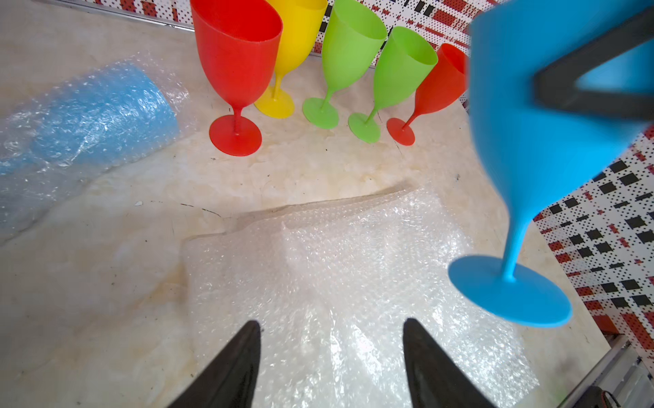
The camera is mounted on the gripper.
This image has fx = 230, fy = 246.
Point to a wrapped goblet.

column 95, row 113

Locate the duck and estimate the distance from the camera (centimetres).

No duck in view

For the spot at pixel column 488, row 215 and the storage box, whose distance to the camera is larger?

Not found

